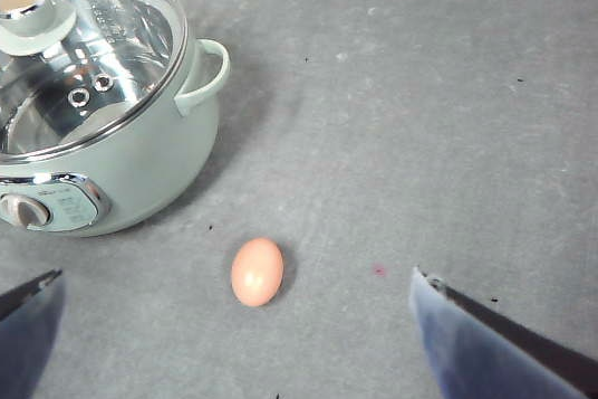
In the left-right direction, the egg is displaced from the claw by 0.6 cm to the right.
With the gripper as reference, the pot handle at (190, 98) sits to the left.
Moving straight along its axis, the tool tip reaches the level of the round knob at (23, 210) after 25.6 cm.
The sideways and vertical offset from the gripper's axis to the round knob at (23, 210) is 18.1 cm to the left and 9.3 cm down.
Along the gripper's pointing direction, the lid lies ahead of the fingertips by 41.2 cm.
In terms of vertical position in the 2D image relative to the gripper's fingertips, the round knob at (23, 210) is further up.
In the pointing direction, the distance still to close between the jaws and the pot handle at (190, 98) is 29.1 cm.
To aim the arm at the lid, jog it 17.7 cm to the left and 1.5 cm up.
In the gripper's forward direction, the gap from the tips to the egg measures 23.6 cm.
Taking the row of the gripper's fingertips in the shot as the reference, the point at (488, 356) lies below it.
